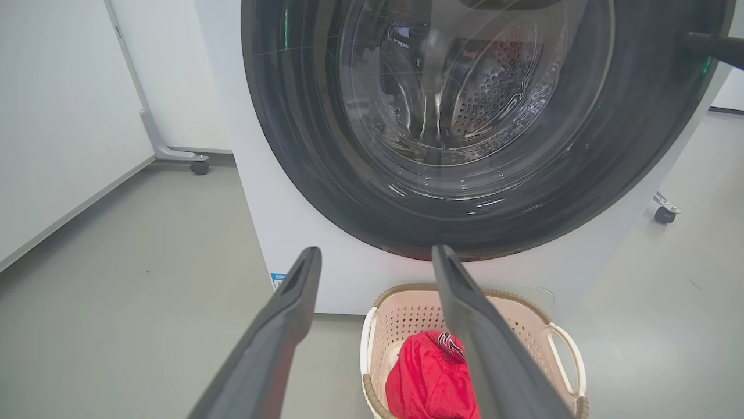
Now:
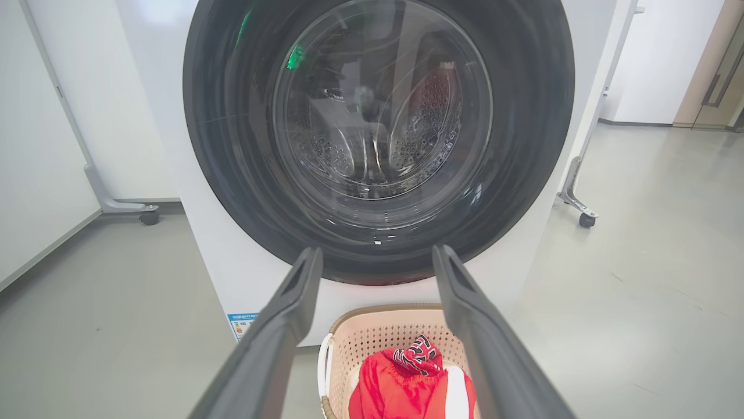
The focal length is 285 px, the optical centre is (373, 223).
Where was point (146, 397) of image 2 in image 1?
[189, 342]
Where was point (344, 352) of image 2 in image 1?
[385, 327]
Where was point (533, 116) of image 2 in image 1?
[665, 76]
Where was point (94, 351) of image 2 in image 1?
[143, 291]
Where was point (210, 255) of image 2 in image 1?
[257, 210]
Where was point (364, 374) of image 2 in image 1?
[406, 354]
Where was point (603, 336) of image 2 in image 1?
[672, 348]
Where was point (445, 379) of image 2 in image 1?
hidden
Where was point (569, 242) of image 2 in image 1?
[642, 237]
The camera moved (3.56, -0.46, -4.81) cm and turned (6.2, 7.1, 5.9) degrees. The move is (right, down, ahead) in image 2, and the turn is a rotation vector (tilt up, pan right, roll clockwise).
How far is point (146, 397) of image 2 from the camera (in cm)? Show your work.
In image 1: (189, 342)
Lens distortion: too large to triangulate
Depth by eye: about 50.2 cm
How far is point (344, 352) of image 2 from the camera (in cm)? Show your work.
In image 1: (385, 327)
Lens distortion: small
With the camera's turn undone = (385, 327) rotated by (-6.2, -7.1, -5.9) degrees = (362, 363)
Disparity in x = 362 - 344 = 18 px
Pixels from centre = 362 - 373 = -11 px
Depth = (focal length * move right - pixels from centre * move ahead) / disparity = (285 * 3.56 - (-11) * (-4.81)) / 18 = (1014.6 - 52.91) / 18 = 961.69 / 18 = 53.4 cm
